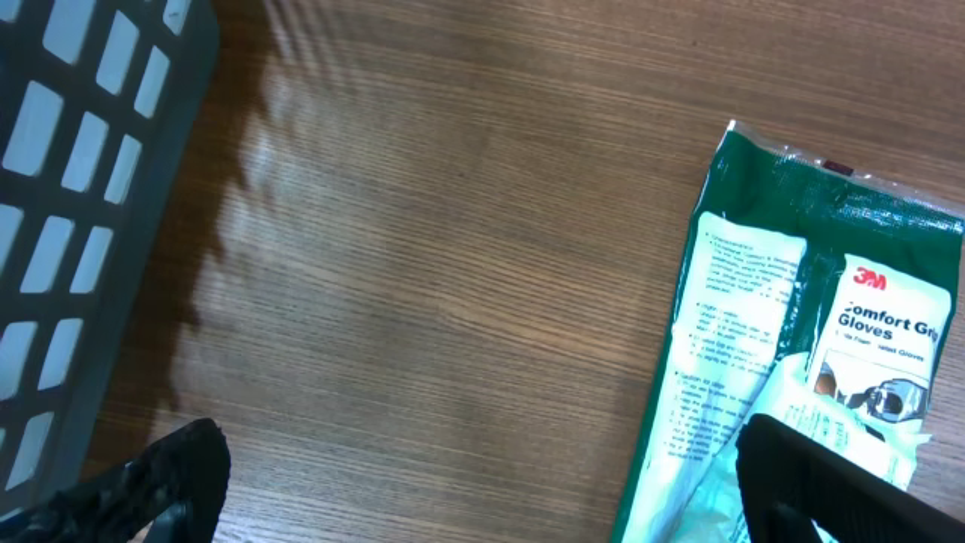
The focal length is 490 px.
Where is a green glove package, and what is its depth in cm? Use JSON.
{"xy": [819, 281], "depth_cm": 23.3}
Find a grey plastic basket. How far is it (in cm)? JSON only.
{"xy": [109, 59], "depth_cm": 16.6}
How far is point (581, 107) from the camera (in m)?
0.252
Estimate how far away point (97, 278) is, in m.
0.190
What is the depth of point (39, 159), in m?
0.147
